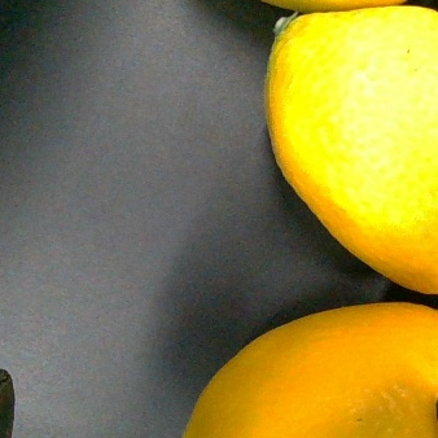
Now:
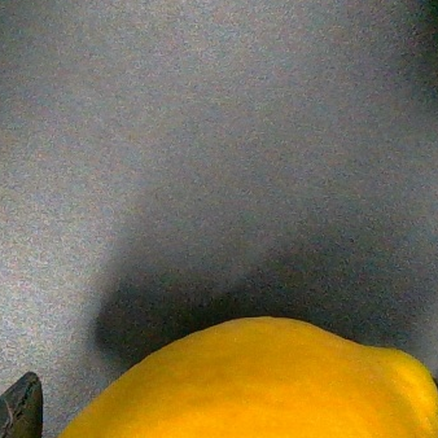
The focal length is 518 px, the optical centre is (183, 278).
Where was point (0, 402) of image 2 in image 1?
on the gripper
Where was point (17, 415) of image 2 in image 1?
on the gripper
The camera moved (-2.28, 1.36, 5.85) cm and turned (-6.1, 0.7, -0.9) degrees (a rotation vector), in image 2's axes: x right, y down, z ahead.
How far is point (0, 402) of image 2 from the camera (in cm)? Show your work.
Match in image 1: it moves with the camera, so can't triangulate
Depth ≈ 8.6 cm
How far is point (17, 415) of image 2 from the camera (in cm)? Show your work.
Match in image 1: it moves with the camera, so can't triangulate
Depth ≈ 8.3 cm
